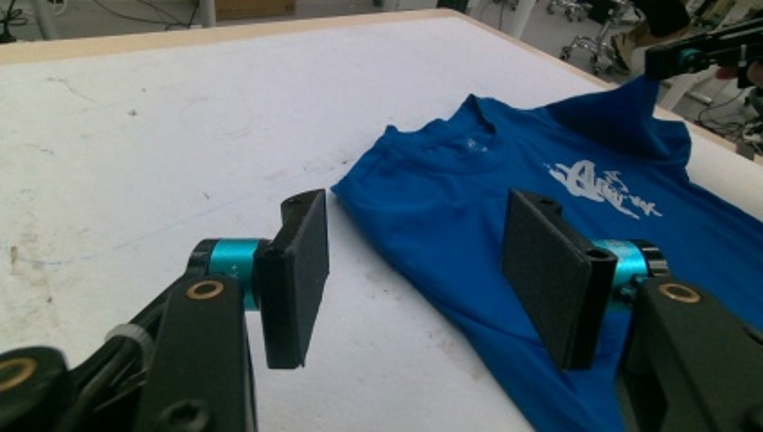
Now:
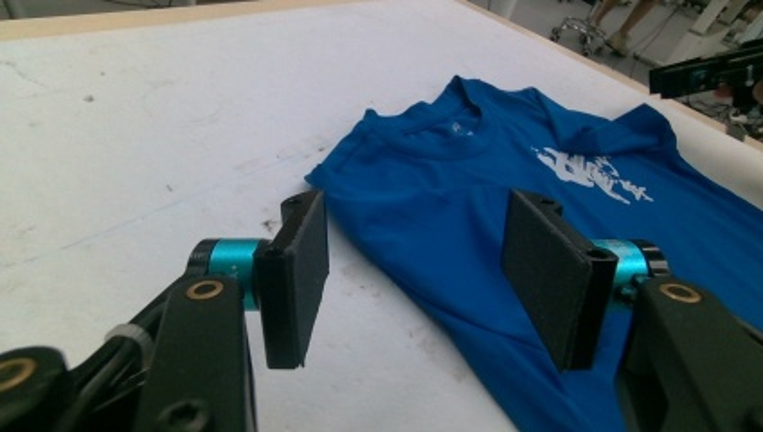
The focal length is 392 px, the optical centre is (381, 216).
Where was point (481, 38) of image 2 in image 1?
[494, 58]
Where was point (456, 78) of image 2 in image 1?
[470, 96]
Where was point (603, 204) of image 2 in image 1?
[613, 218]
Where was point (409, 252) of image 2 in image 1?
[429, 259]
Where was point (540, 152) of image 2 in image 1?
[552, 168]
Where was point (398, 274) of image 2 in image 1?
[419, 279]
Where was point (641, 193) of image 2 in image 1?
[650, 209]
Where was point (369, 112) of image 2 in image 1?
[390, 128]
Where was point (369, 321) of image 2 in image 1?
[392, 322]
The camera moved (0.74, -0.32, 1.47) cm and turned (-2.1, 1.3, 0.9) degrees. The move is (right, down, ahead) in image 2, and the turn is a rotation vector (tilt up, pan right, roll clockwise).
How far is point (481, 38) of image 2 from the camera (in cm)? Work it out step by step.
Same point in image 1: (494, 58)
Lens distortion: small
Corrected for the turn = (494, 58) rotated by (2.1, -1.3, -0.9) degrees = (483, 40)
Parallax in x = 483 - 481 = 2 px, too small to triangulate
Depth ≈ 49.6 cm
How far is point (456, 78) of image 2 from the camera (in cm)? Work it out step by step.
Same point in image 1: (470, 96)
Lens distortion: small
Corrected for the turn = (470, 96) rotated by (2.1, -1.3, -0.9) degrees = (460, 79)
Parallax in x = 460 - 456 = 4 px, too small to triangulate
Depth ≈ 35.2 cm
